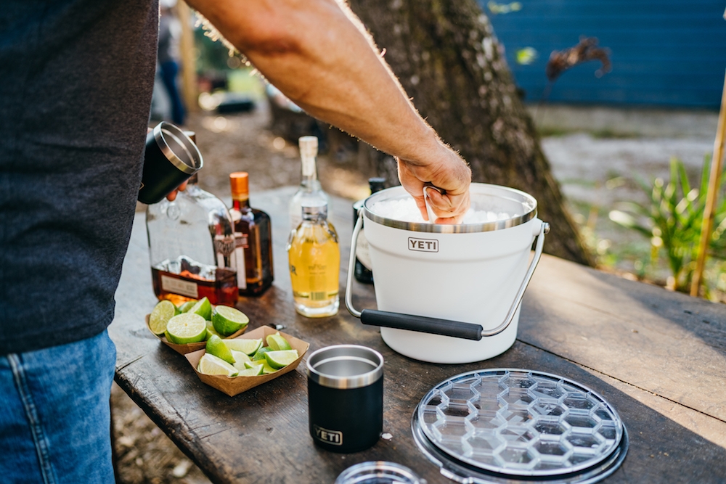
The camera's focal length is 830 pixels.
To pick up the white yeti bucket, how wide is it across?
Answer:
About 282 millimeters.
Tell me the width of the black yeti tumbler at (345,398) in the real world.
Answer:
About 88 millimeters.
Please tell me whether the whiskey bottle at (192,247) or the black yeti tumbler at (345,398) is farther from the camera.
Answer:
The whiskey bottle.
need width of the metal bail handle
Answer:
About 237 millimeters.
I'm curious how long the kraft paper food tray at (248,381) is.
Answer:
About 150 millimeters.
